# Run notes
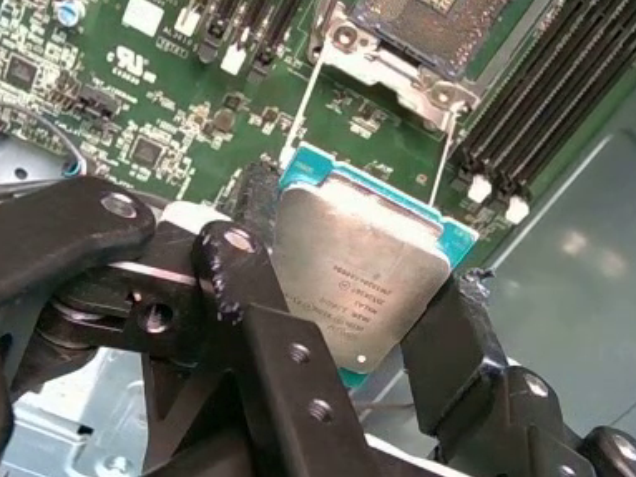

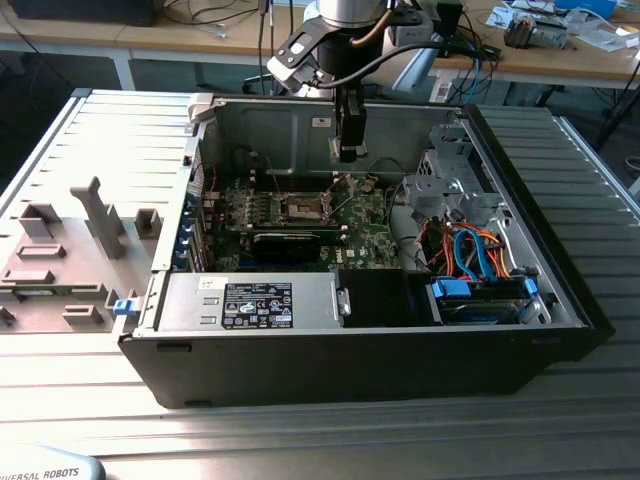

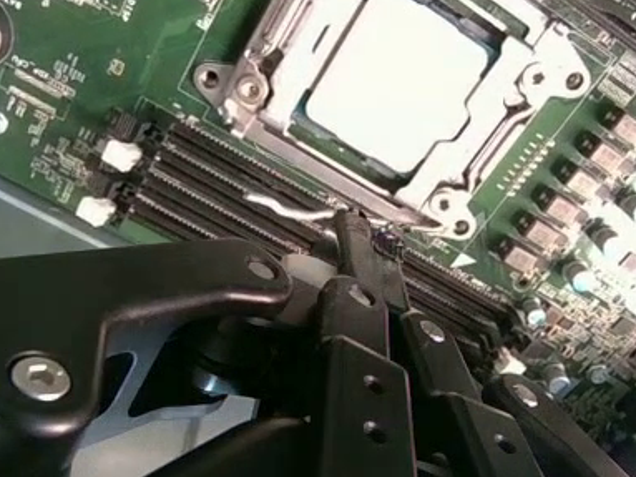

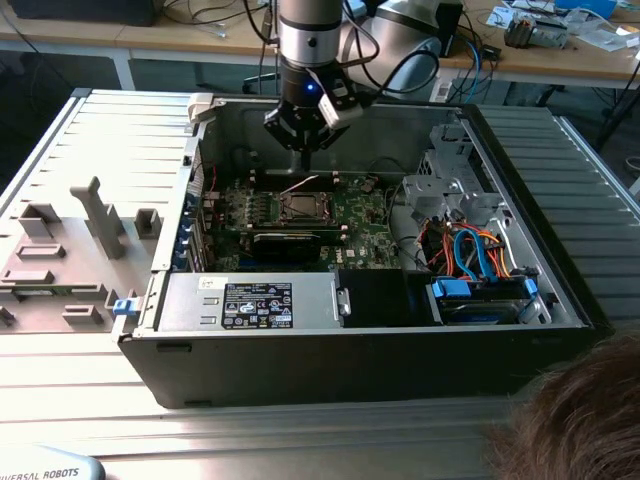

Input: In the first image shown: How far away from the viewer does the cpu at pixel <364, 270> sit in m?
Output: Approximately 0.144m
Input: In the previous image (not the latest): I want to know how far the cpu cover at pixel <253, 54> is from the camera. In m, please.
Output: Approximately 0.193m
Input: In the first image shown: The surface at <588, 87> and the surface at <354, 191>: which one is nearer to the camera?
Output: The surface at <354, 191>
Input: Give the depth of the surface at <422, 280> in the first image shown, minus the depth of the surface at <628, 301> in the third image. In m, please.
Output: -0.089m
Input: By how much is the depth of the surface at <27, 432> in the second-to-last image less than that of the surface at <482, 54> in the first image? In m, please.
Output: 0.201m
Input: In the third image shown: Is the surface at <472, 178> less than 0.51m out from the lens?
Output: Yes
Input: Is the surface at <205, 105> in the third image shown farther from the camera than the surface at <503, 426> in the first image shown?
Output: Yes
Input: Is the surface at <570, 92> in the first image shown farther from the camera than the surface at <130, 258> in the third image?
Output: Yes
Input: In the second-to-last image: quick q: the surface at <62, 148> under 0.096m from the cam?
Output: No
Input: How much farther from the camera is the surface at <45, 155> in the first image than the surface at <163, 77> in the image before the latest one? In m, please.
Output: 0.096m
